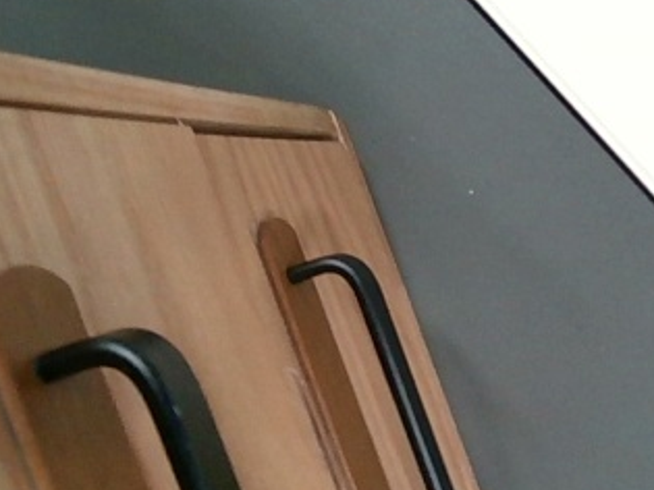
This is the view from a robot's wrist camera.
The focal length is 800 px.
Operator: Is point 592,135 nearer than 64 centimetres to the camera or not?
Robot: yes
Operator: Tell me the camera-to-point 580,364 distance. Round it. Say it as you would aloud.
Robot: forty-two centimetres
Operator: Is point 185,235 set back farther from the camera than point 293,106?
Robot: no
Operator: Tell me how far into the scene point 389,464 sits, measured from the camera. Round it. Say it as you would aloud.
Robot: thirty-five centimetres
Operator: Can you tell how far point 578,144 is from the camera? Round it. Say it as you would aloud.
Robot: forty centimetres
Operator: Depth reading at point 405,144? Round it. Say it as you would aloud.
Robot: forty-four centimetres
